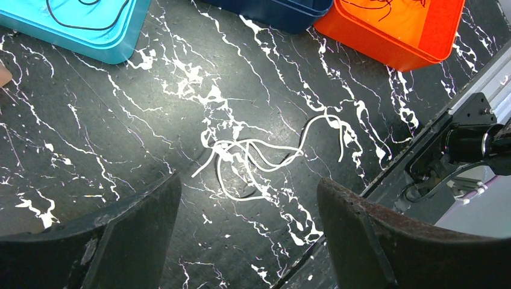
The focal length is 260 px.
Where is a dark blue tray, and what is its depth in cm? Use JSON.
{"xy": [290, 15], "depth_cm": 29.9}
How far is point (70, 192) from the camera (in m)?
0.274
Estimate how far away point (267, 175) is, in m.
0.337
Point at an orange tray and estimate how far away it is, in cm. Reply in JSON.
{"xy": [414, 20], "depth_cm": 39.1}
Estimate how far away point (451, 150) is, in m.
0.399
